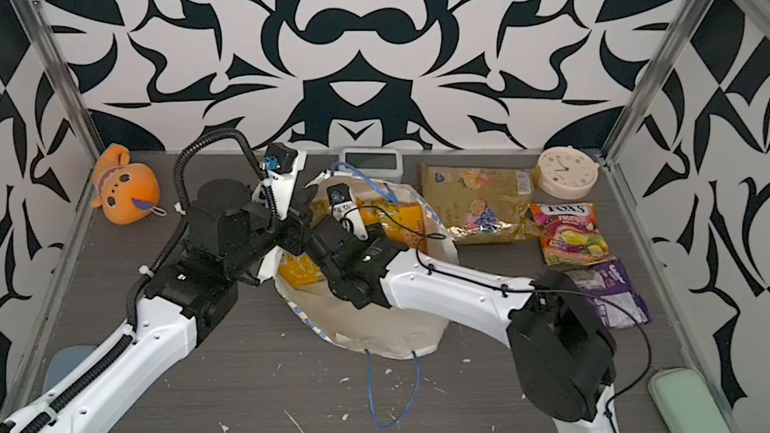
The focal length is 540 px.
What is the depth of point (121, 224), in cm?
107.4
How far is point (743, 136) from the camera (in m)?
0.886
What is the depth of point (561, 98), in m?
1.181
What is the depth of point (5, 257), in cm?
94.4
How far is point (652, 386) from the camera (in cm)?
87.5
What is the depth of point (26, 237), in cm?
100.5
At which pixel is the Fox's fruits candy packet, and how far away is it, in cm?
(568, 234), 105.5 cm
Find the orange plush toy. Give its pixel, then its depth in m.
(136, 191), 1.050 m
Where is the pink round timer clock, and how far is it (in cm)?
(566, 173), 116.7 cm
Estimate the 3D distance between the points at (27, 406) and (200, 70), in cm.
80.7
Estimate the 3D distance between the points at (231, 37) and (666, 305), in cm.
99.0
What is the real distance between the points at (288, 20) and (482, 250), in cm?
57.9
